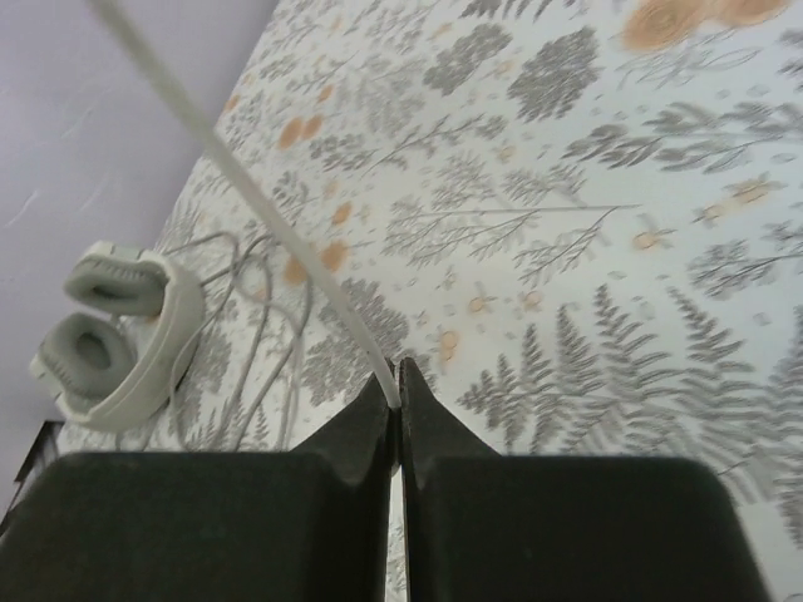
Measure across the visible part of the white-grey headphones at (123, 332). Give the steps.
Physical span: about 17.6 cm
Edge pixels: (84, 425), (156, 254)
Span in pixels = sqrt((156 - 84)^2 + (425 - 254)^2) = 186 px
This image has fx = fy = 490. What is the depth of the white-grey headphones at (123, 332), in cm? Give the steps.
Distance from the camera = focal length * physical span / span in pixels = 490 * 17.6 / 186 = 46.4 cm
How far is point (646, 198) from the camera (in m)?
0.223
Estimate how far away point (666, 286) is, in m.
0.203
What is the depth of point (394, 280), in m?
0.318
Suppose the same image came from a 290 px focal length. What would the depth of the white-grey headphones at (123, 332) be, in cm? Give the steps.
Distance from the camera = focal length * physical span / span in pixels = 290 * 17.6 / 186 = 27.4 cm
